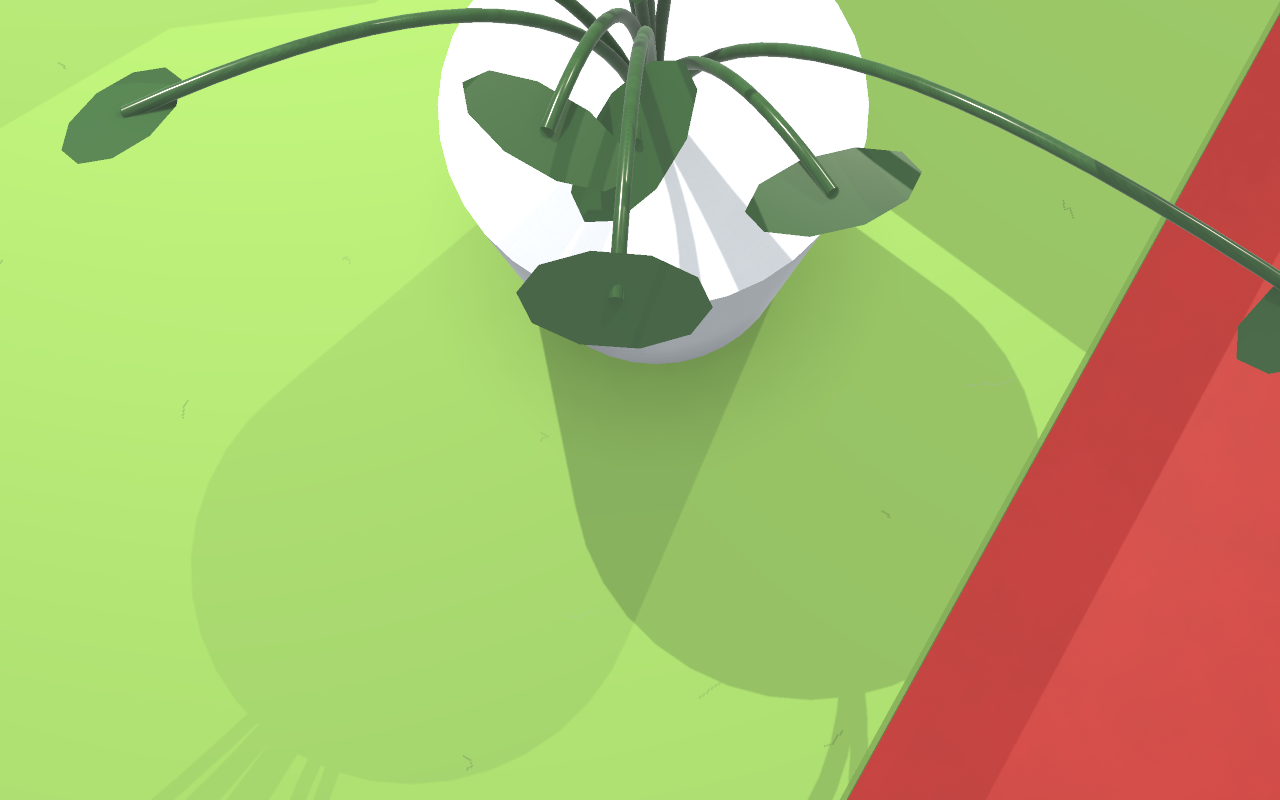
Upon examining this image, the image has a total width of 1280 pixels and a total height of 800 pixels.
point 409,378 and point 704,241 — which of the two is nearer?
point 704,241

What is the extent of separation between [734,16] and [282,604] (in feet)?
0.852

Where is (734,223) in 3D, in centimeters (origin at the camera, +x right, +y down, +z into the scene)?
(3.0, -5.5, 83.3)

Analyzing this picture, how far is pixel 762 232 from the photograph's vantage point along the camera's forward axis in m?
0.832

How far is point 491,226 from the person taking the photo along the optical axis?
2.734ft

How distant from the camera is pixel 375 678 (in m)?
0.918

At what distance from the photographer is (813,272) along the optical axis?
958mm

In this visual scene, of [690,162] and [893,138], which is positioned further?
[893,138]

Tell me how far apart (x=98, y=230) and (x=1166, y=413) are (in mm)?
1105

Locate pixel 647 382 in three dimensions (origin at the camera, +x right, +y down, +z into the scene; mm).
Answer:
(3, -6, 947)

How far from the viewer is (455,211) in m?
0.967

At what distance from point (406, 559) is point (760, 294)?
0.165m

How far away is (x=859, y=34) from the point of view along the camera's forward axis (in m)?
0.985

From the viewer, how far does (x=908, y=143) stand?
97.2 centimetres

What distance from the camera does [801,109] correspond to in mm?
843

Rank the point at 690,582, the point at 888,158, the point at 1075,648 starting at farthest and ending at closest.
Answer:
the point at 1075,648 > the point at 690,582 > the point at 888,158

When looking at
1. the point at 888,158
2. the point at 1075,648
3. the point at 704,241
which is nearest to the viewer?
the point at 888,158

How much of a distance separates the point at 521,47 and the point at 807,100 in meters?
0.093

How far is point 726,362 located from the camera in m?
0.949

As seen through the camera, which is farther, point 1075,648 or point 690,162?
point 1075,648

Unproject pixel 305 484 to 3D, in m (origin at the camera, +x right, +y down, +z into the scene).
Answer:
(-0.118, 0.030, 0.938)

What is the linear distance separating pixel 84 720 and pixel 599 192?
0.332 metres

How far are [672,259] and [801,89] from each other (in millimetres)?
71
